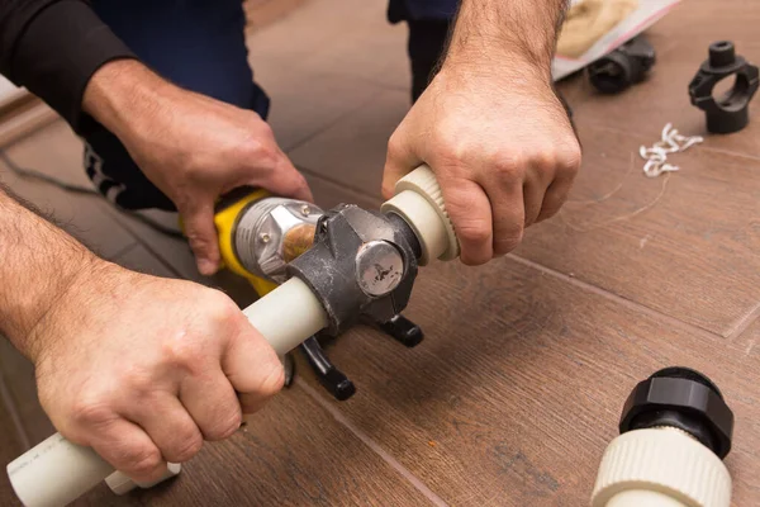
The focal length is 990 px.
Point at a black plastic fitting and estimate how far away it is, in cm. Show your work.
Pixel: (682, 407)
Edges: (631, 393), (732, 422)
Span in pixels = √((732 - 631)² + (422 - 393)²) = 105 px
Physical span ≈ 5.3 cm
Distance from the camera = focal length · physical span / span in pixels = 990 · 5.3 / 105 = 50.0 cm
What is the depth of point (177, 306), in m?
0.493
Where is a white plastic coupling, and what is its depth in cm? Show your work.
Pixel: (424, 214)
Edges: (407, 175), (446, 260)
Span in pixels = √((446 - 407)² + (260 - 175)²) = 94 px
Physical span ≈ 5.3 cm
Distance from the camera = focal length · physical span / span in pixels = 990 · 5.3 / 94 = 55.8 cm
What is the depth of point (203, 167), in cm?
66.5
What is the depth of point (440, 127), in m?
0.555
